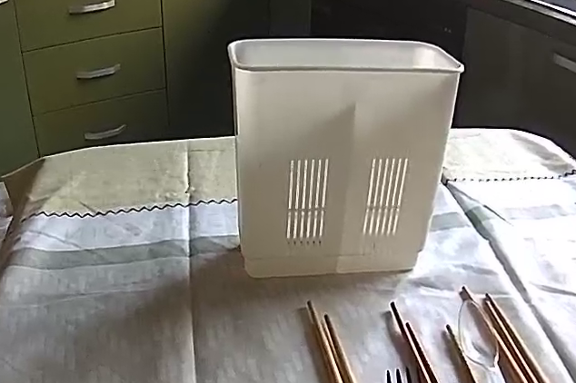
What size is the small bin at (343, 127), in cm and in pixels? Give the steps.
True size ≈ 16.4 cm
Edge pixels: (344, 39), (354, 271)
Size in pixels = √((354 − 344)² + (271 − 39)²) = 232 px
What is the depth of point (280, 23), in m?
1.804
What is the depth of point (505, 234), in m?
0.430
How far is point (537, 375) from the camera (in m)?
0.303
